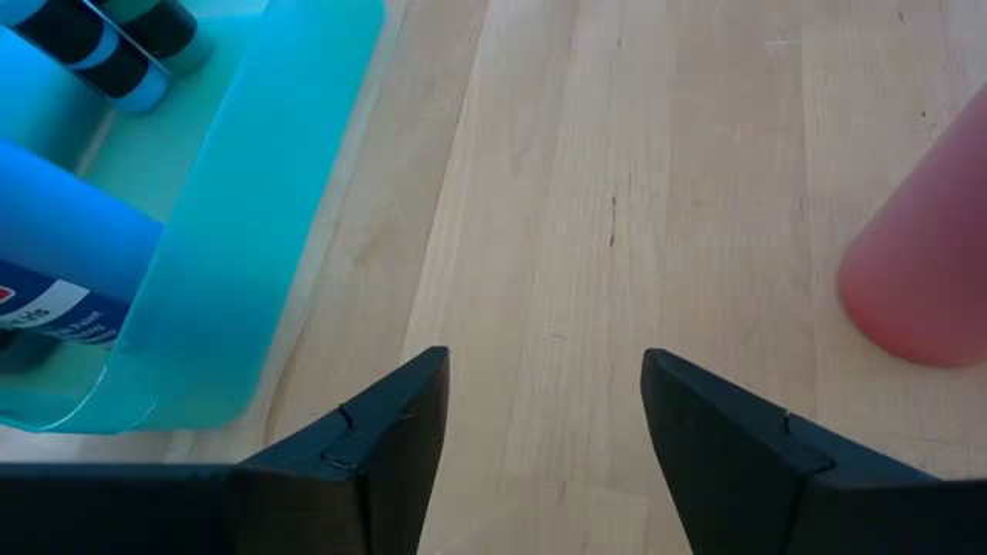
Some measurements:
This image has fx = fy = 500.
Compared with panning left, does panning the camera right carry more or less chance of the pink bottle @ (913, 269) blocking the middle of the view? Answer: more
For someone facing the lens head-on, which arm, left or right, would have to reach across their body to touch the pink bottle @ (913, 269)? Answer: right
